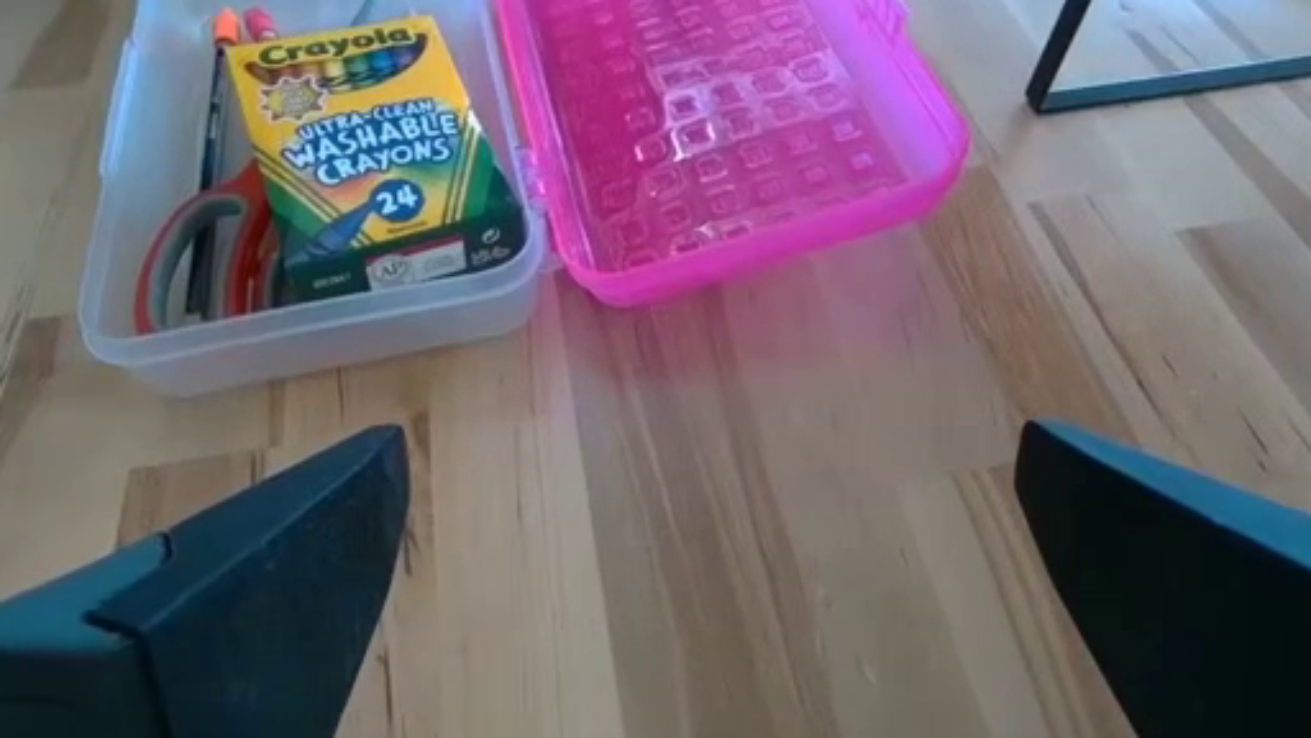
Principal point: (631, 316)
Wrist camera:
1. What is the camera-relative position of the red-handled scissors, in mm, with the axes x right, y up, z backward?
(-138, 40, -279)
